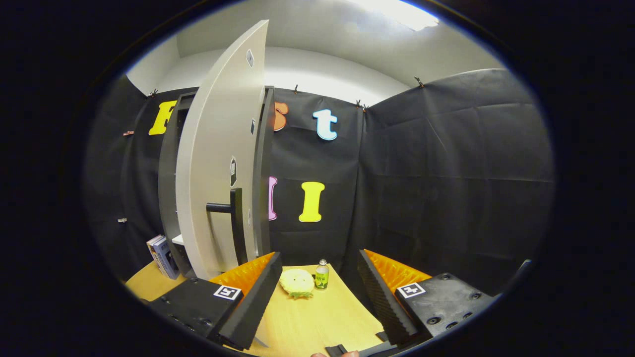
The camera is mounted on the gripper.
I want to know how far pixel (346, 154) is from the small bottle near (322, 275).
Approx. 98.0 cm.
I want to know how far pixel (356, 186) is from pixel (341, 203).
Approx. 20.5 cm.
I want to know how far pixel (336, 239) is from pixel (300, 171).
Approx. 69.6 cm.
